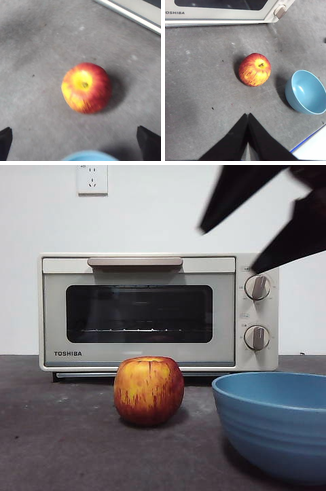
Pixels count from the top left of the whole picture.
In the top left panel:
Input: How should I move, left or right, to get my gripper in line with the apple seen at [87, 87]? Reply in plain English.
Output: Measured against the claw, the apple seen at [87, 87] lies right.
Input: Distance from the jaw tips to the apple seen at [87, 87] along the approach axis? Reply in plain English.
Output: The approach-axis offset between the TCP and the apple seen at [87, 87] is 12.7 cm.
